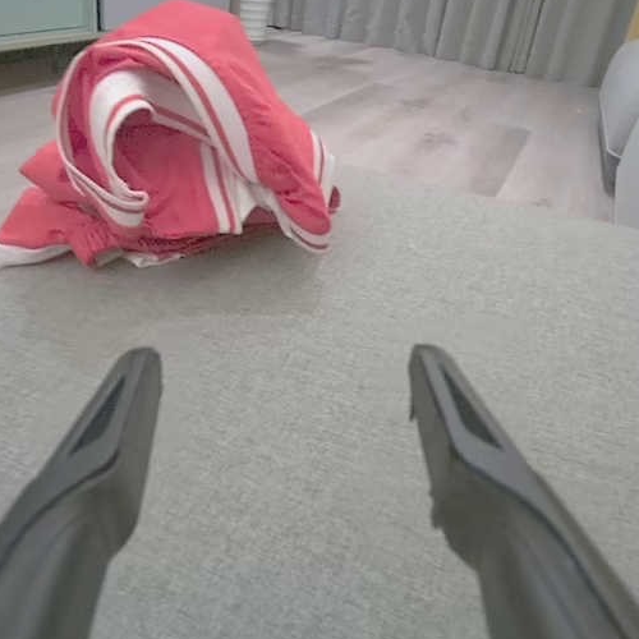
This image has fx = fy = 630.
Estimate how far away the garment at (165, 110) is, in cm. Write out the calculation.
Actual span: about 13.4 cm
Edges: (165, 3), (165, 261)
Span in the image = 261 - 3 = 258 px
Depth = focal length * actual span / span in the image = 630 * 13.4 / 258 = 32.7 cm
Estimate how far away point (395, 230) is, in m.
0.40
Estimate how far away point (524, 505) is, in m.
0.07
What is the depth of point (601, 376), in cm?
27.4
